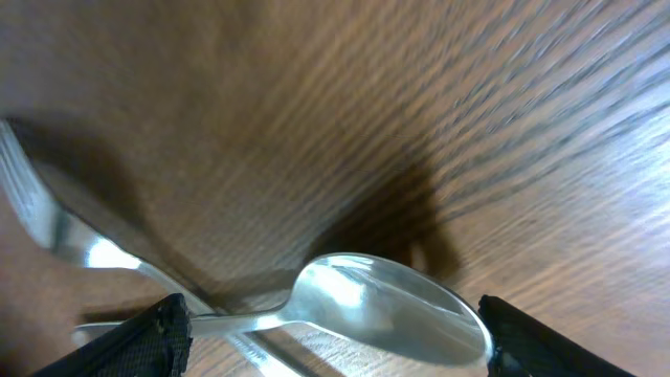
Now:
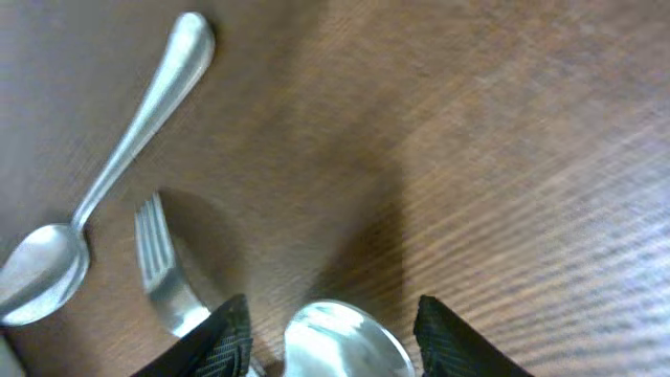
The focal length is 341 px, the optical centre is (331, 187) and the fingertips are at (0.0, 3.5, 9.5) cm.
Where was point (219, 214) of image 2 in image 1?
[89, 127]
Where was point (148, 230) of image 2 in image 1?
[1, 156]
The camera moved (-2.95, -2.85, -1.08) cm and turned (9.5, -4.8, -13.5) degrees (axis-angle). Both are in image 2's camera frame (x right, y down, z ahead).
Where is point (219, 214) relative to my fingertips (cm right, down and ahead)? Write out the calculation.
Match in image 1: (89, 127)
Lens distortion: small
Corrected for the turn = (89, 127) rotated by (-9.5, 4.8, 13.5) degrees = (147, 138)
Shift in y = 138 - 214 = -76 px
Pixels from centre = 138 - 187 = -49 px
Depth = (focal length * move down - pixels from centre * move ahead) / shift = (341 * (-2.85) - (-49) * (-1.08)) / (-76) = (-971.85 - 52.92) / (-76) = -1024.77 / (-76) = 13.5 cm
Right of the camera = (x - centre x) * depth / focal length = (219 - 331) * 13.5 / 341 = -4.4 cm
Down from the camera = (y - centre y) * depth / focal length = (214 - 187) * 13.5 / 341 = 1.1 cm
From the fingertips = (right, down, depth) - fingertips = (-4.4, 1.1, 13.5) - (0.0, 3.5, 9.5) = (-4.4, -2.4, 4.0) cm
Between the fingers? no
